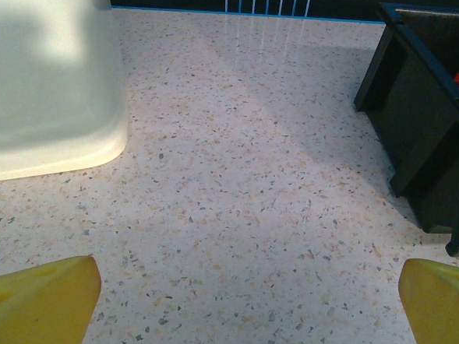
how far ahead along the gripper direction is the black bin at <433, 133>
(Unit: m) Still 0.092 meters.
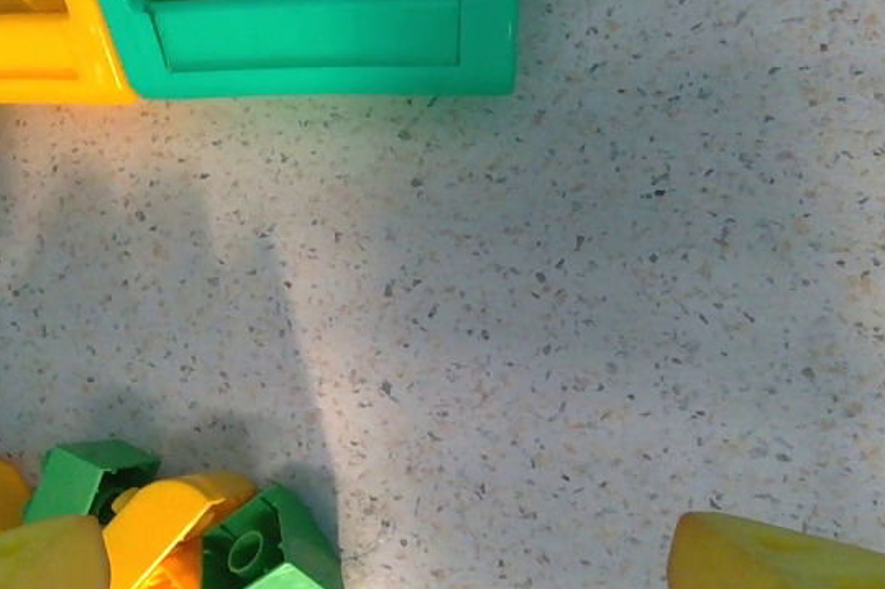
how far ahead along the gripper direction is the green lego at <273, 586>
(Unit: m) Still 0.054 meters.
